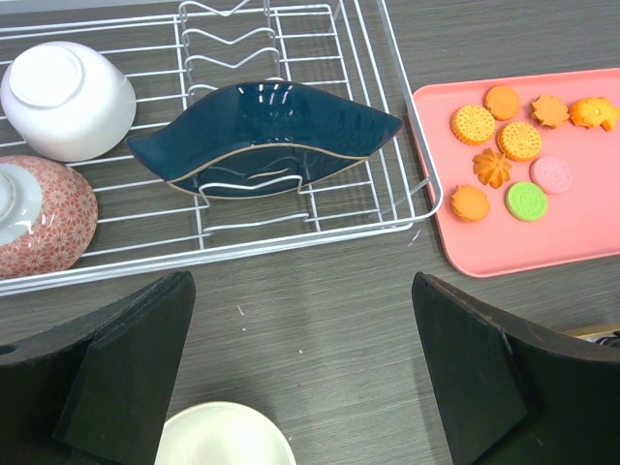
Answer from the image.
if the hand moves 20 cm straight ahead, does it still fall short of the red patterned bowl @ (48, 203)
Answer:
no
What distance is the dark blue wavy dish @ (250, 135) from the camera at? (in centimeters)
Answer:
25.3
is the red patterned bowl @ (48, 203) more right than the gripper fingers
Answer:
no
